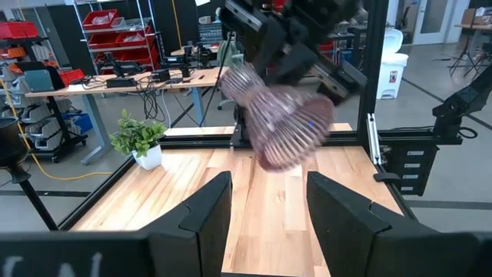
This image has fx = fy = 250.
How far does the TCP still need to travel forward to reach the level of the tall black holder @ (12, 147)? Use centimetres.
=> 6.4
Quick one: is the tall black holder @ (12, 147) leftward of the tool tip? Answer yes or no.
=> yes
